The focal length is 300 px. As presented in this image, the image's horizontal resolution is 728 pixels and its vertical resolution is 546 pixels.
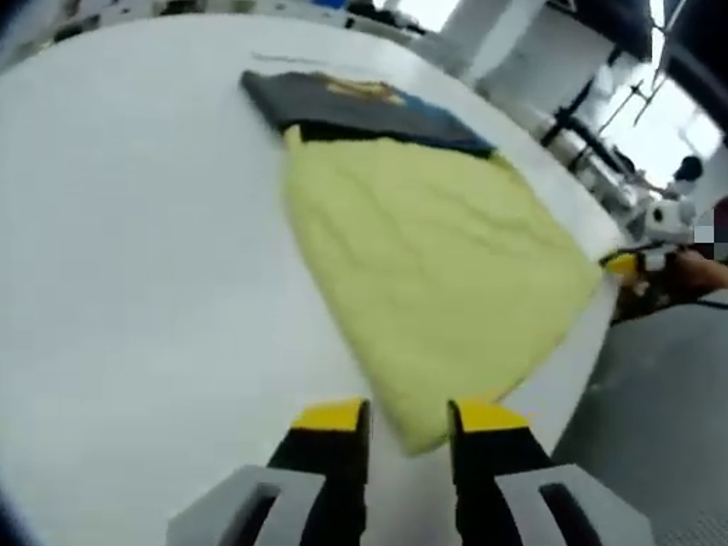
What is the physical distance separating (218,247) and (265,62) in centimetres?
37.0

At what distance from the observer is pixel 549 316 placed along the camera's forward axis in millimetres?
210

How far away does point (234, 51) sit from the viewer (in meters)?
0.354

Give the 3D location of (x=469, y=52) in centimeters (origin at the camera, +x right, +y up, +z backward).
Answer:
(133.4, 309.2, -311.9)

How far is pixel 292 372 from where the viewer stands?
124 millimetres

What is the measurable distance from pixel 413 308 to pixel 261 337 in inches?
3.35

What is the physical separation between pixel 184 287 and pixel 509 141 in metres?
0.629

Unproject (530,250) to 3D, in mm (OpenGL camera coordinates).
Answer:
(165, 23, -263)

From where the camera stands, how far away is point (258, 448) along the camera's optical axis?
0.099m

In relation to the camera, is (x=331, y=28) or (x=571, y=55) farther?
(x=571, y=55)

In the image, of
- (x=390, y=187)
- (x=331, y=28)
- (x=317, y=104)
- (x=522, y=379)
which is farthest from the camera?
(x=331, y=28)

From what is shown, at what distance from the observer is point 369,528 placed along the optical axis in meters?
0.092

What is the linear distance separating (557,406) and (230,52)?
0.598m

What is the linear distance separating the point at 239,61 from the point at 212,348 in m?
0.418

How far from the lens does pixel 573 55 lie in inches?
105.79

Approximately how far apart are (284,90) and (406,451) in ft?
1.147

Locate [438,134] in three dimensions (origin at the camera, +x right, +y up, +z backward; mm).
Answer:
(92, 182, -350)

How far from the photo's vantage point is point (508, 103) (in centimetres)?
375.4

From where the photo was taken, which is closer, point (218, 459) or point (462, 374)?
point (218, 459)

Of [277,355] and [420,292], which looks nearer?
[277,355]

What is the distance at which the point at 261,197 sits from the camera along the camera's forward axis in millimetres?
181

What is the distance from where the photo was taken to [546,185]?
0.439 metres

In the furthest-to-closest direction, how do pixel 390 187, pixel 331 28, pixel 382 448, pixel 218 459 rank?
pixel 331 28 → pixel 390 187 → pixel 382 448 → pixel 218 459
